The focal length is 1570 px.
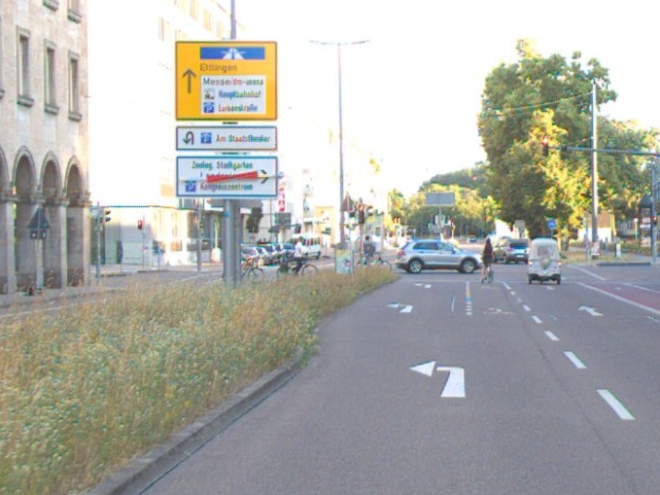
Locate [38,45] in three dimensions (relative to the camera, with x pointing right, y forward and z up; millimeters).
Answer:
(-10667, 59567, 7120)

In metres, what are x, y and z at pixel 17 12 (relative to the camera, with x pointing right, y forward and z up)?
(-10.92, 56.96, 7.91)

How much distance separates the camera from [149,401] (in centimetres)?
1132

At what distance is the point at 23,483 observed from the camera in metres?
7.49

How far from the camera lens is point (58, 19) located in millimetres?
62664

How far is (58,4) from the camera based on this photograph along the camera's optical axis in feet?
205

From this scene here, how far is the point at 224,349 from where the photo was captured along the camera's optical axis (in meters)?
14.6

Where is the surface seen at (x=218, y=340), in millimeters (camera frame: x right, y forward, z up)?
(-1105, 16032, -896)

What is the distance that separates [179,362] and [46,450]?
480cm

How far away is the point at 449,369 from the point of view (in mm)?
18712

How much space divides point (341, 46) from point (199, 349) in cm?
4617

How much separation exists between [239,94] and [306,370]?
13.1 meters

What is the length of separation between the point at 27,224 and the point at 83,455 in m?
51.2

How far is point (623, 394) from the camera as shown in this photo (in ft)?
51.4

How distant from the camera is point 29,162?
5889 centimetres

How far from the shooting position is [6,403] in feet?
31.8
